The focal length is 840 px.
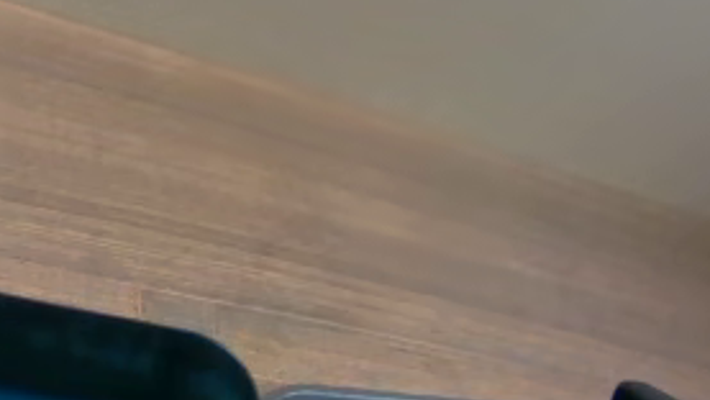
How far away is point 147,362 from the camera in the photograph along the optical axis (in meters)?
0.306

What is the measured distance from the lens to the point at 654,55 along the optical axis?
728 mm

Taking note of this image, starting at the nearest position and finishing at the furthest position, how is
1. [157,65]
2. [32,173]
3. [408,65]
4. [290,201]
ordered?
1. [32,173]
2. [290,201]
3. [157,65]
4. [408,65]

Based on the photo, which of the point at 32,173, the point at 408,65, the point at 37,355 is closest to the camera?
the point at 37,355

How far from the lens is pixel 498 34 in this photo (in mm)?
679

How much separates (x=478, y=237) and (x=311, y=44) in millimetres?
191

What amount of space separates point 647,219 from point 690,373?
223 mm

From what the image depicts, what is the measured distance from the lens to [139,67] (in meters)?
0.564

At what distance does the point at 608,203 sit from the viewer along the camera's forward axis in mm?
758

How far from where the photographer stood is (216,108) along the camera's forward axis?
1.858 ft

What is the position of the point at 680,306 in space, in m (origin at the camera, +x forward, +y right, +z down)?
(0.649, 0.224, 0.073)

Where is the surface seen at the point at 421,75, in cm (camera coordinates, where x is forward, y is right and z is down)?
(68.6, 5.1, -10.0)

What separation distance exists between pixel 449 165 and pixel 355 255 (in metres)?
0.202

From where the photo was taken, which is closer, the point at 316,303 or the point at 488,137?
the point at 316,303

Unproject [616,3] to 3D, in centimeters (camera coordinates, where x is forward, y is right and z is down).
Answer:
(68.8, 19.9, -15.4)

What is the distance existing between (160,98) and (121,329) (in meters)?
0.275

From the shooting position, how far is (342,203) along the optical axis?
0.541m

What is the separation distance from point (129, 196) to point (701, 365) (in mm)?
379

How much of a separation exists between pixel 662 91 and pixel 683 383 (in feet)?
0.953

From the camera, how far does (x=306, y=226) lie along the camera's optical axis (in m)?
0.497

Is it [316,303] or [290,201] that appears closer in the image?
[316,303]

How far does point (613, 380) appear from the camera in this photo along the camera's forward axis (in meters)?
0.517

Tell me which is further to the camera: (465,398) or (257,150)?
(257,150)
